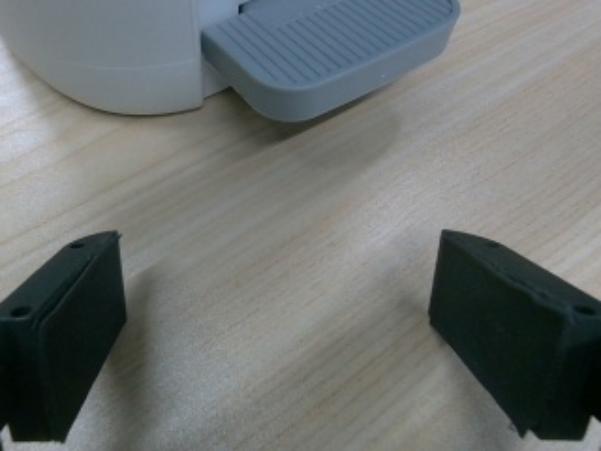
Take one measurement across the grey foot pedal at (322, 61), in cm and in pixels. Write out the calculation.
Real size: about 6.3 cm
Edge pixels: (209, 61), (425, 61)
Size in the image = 425 - 209 = 216 px
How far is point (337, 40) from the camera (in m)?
0.110
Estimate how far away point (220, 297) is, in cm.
10.9
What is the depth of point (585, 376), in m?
0.061
